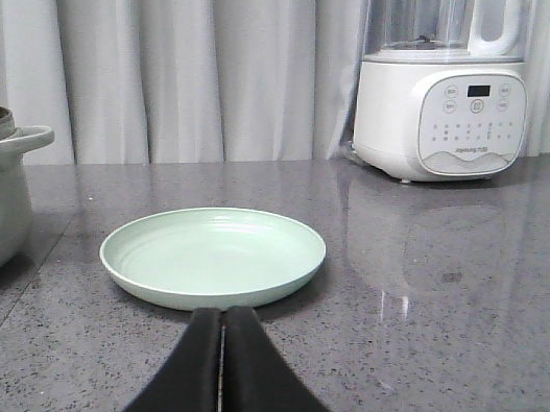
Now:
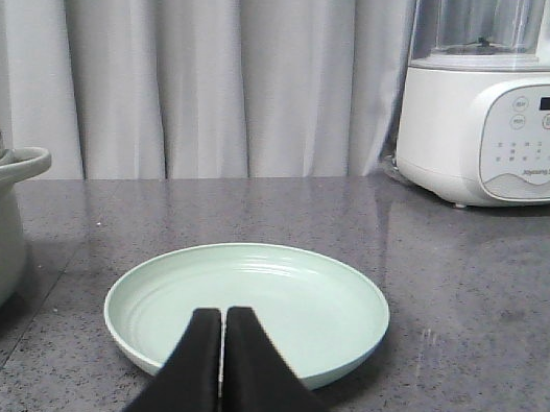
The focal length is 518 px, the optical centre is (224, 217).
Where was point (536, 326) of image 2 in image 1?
[447, 266]
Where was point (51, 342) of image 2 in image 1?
[57, 282]
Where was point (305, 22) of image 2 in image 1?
[272, 22]
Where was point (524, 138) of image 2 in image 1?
[455, 120]
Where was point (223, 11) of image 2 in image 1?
[199, 12]
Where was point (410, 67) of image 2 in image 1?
[363, 61]
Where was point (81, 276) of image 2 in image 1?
[78, 238]
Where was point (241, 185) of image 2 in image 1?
[217, 168]
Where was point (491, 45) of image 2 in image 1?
[431, 41]
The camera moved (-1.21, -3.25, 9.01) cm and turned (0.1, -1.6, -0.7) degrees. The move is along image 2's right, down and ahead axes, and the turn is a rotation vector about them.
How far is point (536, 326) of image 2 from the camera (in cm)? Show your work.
Match in image 1: (447, 266)
Lens distortion: small
With the camera's turn undone = (447, 266) rotated by (-0.1, 1.6, 0.7) degrees = (464, 270)
Parallax in x = 464 − 536 = -72 px
Pixels from centre = 464 − 224 = 240 px
Depth = (focal length × move right − pixels from centre × move ahead) ÷ parallax = (518 × (-1.21) − 240 × 9.01) ÷ (-72) = (-626.78 − 2162.4) ÷ (-72) = -2789.18 ÷ (-72) = 38.7 cm
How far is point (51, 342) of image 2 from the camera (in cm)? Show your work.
Match in image 1: (57, 282)
Lens distortion: small
With the camera's turn undone = (57, 282) rotated by (-0.1, 1.6, 0.7) degrees = (72, 280)
Parallax in y = 280 − 342 = -62 px
Pixels from centre = 280 − 217 = 63 px
Depth = (focal length × move down − pixels from centre × move ahead) ÷ parallax = (518 × (-3.25) − 63 × 9.01) ÷ (-62) = (-1683.5 − 567.63) ÷ (-62) = -2251.13 ÷ (-62) = 36.3 cm
